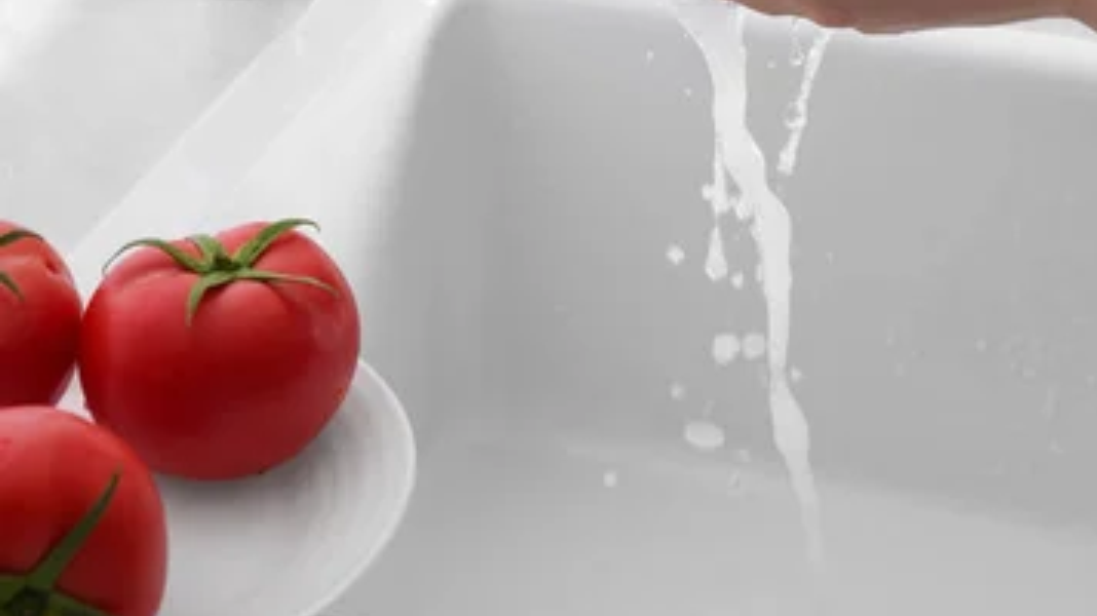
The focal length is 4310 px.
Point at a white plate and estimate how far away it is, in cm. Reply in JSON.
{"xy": [266, 552], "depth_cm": 122.7}
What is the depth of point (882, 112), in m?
1.567
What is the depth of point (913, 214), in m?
1.579
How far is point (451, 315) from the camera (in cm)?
158.9
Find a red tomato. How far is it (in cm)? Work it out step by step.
Position in the image: (220, 349)
Endpoints: (84, 389), (355, 306)
Size in pixels = sqrt((355 - 84)^2 + (389 - 306)^2) = 283 px
Real size ≈ 8.1 cm
Depth = focal length * real size / size in pixels = 4310 * 8.1 / 283 = 123.4 cm
